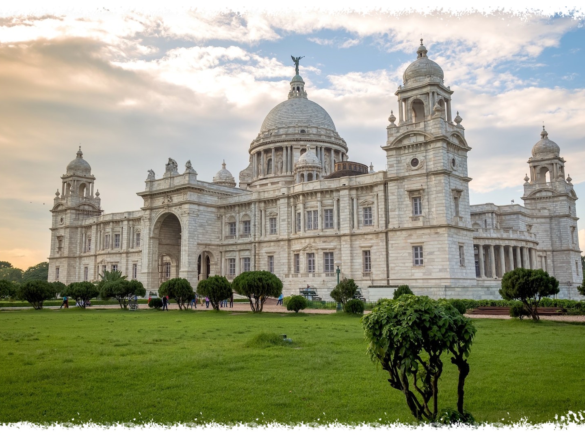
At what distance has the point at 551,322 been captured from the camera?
23.1m

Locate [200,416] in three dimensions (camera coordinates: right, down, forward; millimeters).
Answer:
(-1531, 3292, 8195)

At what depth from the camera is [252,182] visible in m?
69.8

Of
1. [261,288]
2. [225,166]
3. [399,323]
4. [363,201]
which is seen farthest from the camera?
[225,166]

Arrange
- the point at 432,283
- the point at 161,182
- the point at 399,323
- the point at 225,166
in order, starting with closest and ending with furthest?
the point at 399,323
the point at 432,283
the point at 161,182
the point at 225,166

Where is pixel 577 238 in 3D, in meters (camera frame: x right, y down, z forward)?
(32.03, 2.21, 56.91)

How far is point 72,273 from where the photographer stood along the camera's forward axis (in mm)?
73167

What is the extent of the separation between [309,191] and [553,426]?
41.6 meters

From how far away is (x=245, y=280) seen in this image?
31059mm

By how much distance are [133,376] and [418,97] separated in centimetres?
3503

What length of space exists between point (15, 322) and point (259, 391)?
62.8 feet

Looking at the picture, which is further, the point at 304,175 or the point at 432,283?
the point at 304,175

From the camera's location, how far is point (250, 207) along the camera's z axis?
52940 millimetres

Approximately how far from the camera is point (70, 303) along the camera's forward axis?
41164 millimetres

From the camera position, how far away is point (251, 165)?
76.8m

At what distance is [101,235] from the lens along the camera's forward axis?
228 ft

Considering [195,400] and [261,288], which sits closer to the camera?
[195,400]

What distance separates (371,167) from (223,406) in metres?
60.2

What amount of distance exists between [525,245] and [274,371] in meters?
43.9

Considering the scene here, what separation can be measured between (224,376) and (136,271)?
55.6m

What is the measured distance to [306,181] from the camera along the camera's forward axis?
57027 mm

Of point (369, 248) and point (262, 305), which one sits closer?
point (262, 305)

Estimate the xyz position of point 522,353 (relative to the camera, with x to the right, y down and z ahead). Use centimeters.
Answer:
(647, 378, 1420)
